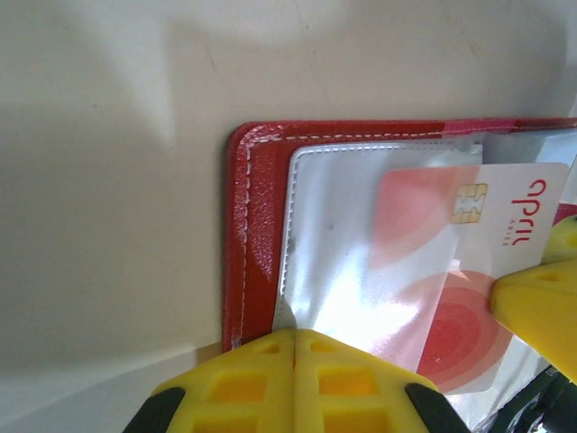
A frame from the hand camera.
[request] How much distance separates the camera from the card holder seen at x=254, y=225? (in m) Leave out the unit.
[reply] 0.07
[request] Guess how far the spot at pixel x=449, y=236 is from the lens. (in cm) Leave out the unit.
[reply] 11
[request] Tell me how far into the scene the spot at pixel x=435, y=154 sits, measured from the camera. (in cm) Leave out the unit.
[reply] 9
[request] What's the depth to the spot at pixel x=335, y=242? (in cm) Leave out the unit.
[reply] 9
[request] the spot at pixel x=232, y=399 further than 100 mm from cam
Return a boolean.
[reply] False
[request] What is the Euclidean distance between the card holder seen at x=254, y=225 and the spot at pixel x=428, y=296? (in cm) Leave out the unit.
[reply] 7
